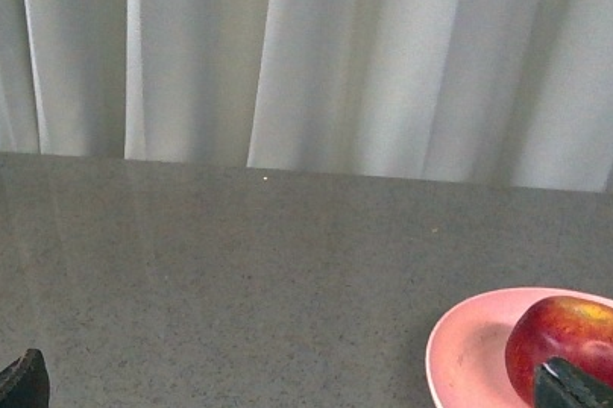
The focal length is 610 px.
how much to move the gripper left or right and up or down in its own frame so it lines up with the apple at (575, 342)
20.8 cm to the right and 17.0 cm down.
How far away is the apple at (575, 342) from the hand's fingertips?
34.7 cm.
